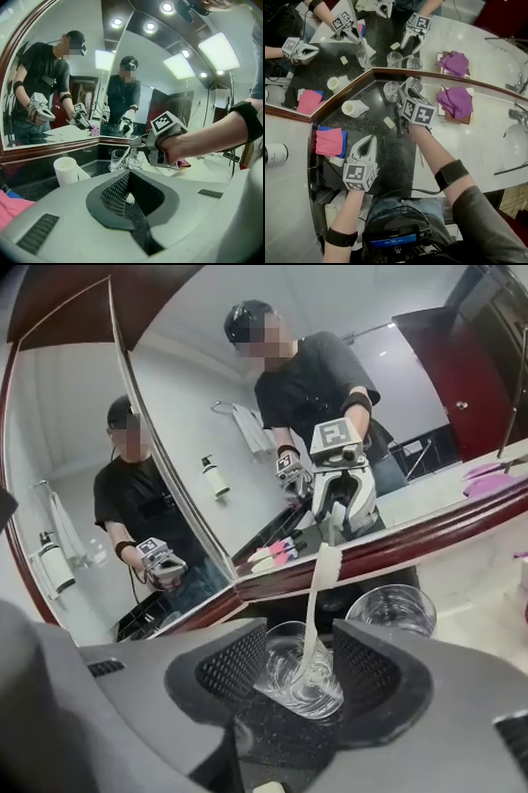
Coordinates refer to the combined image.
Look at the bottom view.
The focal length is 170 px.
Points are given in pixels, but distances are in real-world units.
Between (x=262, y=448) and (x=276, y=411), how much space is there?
42.0cm

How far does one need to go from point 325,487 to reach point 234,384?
5.150 ft

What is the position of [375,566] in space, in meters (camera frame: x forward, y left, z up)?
(0.144, -0.108, -0.038)

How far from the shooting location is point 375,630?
7.2cm

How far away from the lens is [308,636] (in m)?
0.126

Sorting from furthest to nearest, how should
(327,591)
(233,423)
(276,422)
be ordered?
1. (233,423)
2. (276,422)
3. (327,591)

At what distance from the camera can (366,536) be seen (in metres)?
0.152

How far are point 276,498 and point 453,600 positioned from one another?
3.484ft

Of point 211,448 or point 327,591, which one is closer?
point 327,591

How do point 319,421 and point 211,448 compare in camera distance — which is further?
point 211,448

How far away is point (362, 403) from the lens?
1.205ft

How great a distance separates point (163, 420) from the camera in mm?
624

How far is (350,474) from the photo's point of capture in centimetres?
25.4

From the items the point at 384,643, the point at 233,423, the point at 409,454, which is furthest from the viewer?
the point at 409,454

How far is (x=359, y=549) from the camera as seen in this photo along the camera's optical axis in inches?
5.93

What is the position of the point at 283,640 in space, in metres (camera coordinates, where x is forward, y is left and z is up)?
(0.165, -0.017, -0.121)

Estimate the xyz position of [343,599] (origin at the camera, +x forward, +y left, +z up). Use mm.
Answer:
(178, -90, -84)

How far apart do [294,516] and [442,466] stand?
2190 mm

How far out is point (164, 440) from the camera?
601mm

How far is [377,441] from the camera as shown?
1.876ft

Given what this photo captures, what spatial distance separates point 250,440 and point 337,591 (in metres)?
1.114

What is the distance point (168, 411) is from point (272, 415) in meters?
0.466

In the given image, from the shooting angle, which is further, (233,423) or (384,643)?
(233,423)
